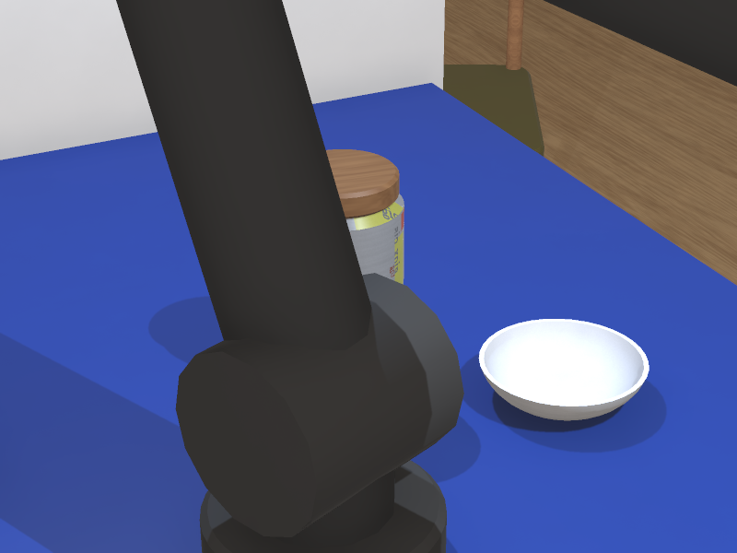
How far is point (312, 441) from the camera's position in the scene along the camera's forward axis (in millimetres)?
644

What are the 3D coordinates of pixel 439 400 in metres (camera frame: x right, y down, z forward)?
(0.034, 0.059, 0.703)

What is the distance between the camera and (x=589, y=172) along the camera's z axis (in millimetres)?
3404

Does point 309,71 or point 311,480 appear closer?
point 311,480

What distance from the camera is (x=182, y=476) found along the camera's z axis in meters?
0.82

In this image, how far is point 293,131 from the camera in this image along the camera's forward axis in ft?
2.16

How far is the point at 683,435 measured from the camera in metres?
0.85

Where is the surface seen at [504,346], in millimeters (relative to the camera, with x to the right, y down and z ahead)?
(84, 43, 907)

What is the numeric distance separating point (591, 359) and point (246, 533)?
0.936 feet

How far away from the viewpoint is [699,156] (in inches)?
137.27

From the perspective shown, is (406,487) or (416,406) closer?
(416,406)

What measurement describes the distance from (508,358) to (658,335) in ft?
0.37

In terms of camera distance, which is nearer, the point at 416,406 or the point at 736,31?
the point at 736,31

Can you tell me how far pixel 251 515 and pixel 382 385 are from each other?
9.0cm

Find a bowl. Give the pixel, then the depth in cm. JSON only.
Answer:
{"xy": [563, 368], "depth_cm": 91.1}

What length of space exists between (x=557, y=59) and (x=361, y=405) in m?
3.53

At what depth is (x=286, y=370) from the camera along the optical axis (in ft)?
2.15

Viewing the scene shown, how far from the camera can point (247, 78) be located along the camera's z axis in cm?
64.3
